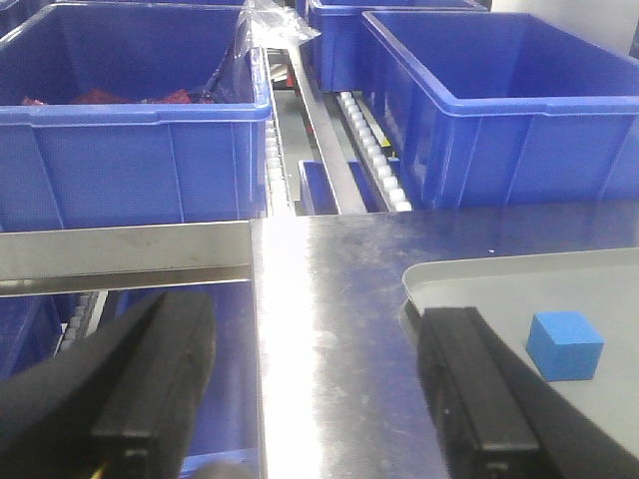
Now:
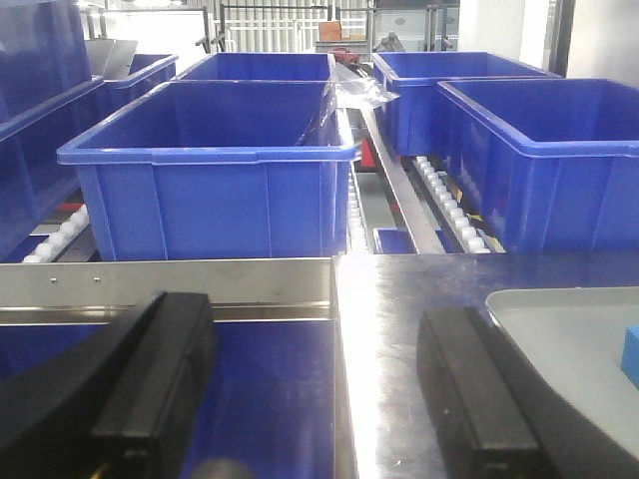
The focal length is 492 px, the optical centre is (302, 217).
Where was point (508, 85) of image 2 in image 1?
[434, 17]
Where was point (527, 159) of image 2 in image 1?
[448, 117]
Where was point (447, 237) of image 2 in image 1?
[369, 185]
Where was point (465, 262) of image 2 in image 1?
[385, 224]
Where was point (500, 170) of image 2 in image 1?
[422, 122]
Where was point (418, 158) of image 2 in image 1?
[343, 94]
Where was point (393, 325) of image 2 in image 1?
[312, 307]
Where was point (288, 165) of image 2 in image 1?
[195, 124]
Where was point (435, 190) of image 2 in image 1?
[359, 132]
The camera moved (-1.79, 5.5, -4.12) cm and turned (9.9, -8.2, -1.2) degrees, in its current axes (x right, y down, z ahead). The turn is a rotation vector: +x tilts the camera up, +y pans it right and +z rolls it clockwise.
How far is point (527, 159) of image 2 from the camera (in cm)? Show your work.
In image 1: (448, 117)
Lens distortion: small
Without the rotation = (448, 117) rotated by (-9.9, 8.2, 1.2) degrees = (526, 204)
Parallax in y = 204 − 159 = 45 px
Pixels from centre = 204 − 217 = -13 px
Depth = (focal length × move down − pixels from centre × move ahead) / parallax = (492 × 5.5 − (-13) × (-4.12)) / 45 = (2706 − 53.56) / 45 = 2652.44 / 45 = 58.9 cm
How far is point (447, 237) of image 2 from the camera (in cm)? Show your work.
In image 1: (369, 185)
Lens distortion: small
Without the rotation = (369, 185) rotated by (-9.9, 8.2, 1.2) degrees = (443, 273)
Parallax in y = 273 − 237 = 36 px
Pixels from centre = 273 − 217 = 56 px
Depth = (focal length × move down − pixels from centre × move ahead) / parallax = (492 × 5.5 − 56 × (-4.12)) / 36 = (2706 − (-230.72)) / 36 = 2936.72 / 36 = 81.6 cm
